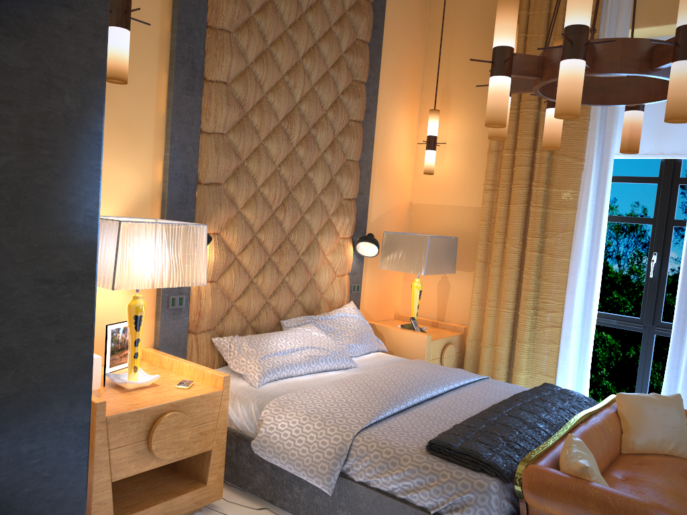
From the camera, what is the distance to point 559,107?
2143mm

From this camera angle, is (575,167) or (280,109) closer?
(280,109)

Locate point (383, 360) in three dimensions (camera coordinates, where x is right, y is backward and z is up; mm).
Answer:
(283, -4219, -642)

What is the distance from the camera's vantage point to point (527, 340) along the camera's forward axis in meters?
4.49

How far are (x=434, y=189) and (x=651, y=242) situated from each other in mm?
1757

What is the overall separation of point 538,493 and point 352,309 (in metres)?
2.36

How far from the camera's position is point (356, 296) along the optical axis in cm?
478

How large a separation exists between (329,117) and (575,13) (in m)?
2.32

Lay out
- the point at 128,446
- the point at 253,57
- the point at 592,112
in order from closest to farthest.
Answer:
the point at 128,446 → the point at 253,57 → the point at 592,112

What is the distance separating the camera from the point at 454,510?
239cm

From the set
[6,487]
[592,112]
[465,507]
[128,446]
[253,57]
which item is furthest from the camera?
[592,112]

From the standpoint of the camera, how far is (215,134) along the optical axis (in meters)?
3.45

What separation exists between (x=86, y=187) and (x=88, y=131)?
154 millimetres

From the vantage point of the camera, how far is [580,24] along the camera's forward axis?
6.88ft

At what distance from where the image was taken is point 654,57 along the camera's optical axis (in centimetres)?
220

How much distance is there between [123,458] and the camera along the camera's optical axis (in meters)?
2.52

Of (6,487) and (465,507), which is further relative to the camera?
(465,507)

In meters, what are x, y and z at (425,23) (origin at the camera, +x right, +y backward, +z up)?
(0.72, -5.19, 2.15)

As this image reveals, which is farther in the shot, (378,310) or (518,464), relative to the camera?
(378,310)

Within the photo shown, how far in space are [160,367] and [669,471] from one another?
2642mm

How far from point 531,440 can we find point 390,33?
343 centimetres

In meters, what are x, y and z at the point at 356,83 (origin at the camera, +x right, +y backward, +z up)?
(0.10, -4.41, 1.38)

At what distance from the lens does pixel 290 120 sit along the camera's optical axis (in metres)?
3.90
